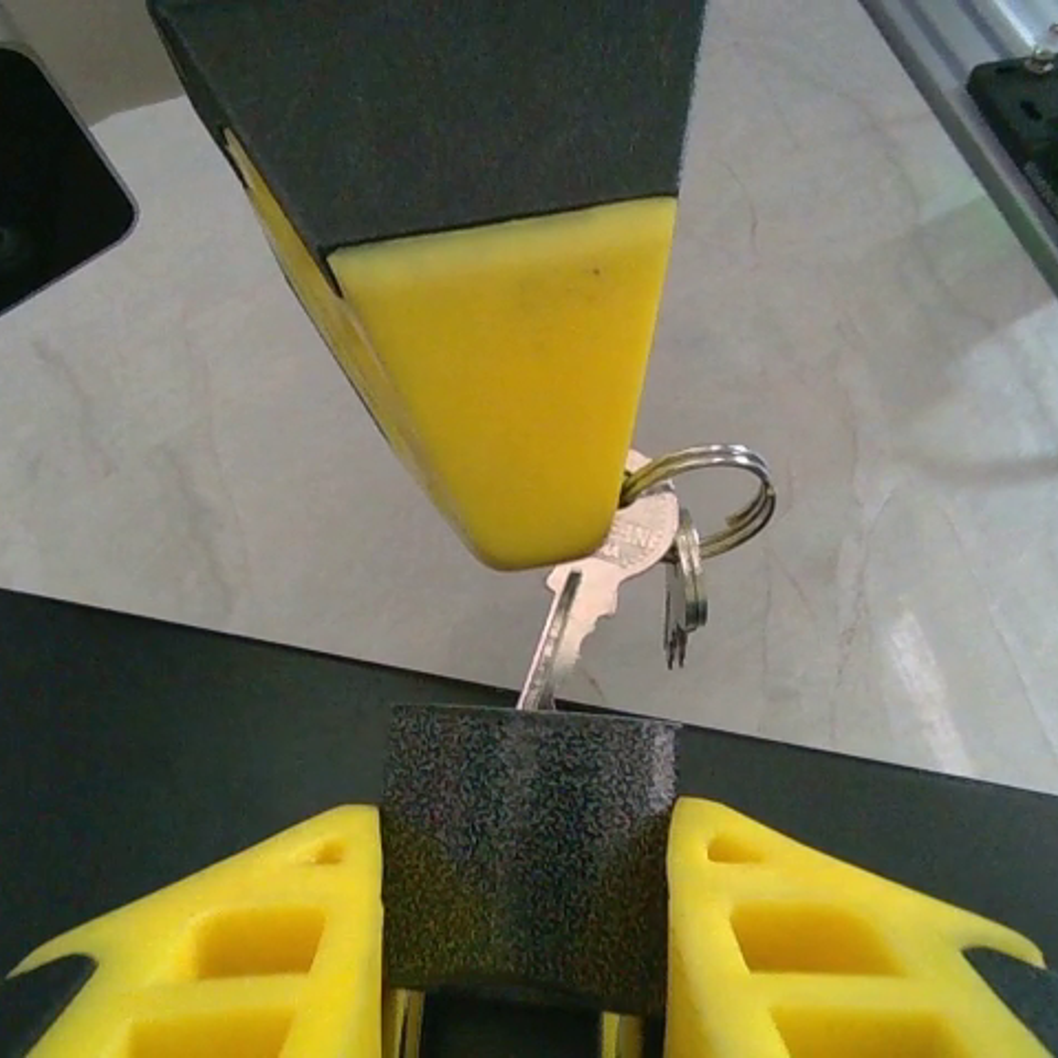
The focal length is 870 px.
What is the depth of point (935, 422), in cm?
34.8
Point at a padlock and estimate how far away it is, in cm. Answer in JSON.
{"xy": [527, 827], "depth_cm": 8.6}
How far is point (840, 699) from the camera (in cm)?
29.1
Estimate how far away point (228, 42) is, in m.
0.088
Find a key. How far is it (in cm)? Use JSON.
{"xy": [574, 620], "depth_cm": 10.1}
